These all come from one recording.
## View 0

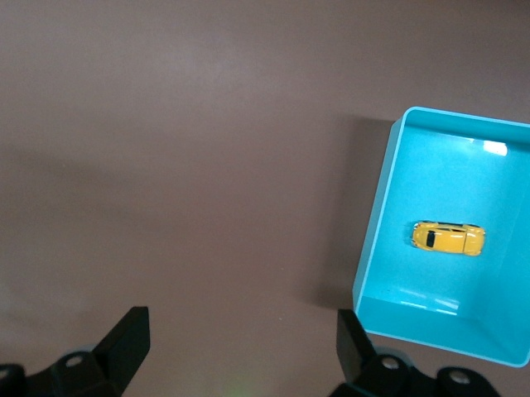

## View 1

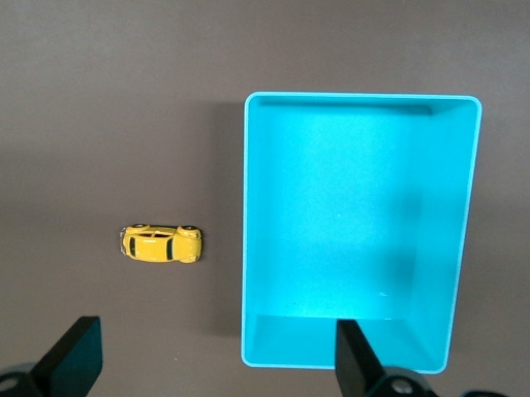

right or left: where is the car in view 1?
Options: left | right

left

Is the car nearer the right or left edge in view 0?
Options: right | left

right

